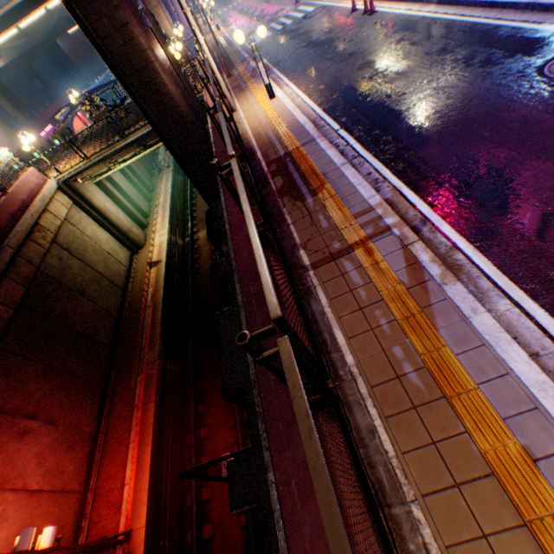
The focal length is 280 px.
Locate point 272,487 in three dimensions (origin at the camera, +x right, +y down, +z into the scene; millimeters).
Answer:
(-49, 2168, 2850)

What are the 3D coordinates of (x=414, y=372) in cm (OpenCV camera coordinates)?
(158, 110, 319)

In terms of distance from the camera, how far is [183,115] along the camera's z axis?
1144 centimetres

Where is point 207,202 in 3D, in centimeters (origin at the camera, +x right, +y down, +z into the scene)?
(-383, -412, 1524)

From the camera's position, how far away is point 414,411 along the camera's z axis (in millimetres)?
2973

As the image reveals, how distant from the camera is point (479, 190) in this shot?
15.0 ft

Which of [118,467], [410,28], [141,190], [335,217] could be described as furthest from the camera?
[141,190]

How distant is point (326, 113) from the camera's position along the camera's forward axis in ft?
27.3

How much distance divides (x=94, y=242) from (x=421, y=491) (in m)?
18.8

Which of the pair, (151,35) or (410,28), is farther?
(151,35)

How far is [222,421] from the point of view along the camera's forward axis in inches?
449

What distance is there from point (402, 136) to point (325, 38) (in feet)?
33.9

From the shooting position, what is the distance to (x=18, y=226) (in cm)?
1231

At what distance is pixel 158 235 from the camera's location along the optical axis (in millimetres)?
20172

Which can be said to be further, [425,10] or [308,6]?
[308,6]

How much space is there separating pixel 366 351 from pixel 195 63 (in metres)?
24.1

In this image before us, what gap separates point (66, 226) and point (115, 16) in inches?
403

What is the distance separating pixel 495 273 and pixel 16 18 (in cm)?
3002

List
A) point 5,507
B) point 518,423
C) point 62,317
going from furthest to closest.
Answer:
point 62,317 → point 5,507 → point 518,423

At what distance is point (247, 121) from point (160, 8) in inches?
671

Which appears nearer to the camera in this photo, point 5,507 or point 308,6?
point 5,507

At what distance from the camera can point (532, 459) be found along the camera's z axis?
2439 millimetres

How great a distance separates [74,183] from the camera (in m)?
15.9
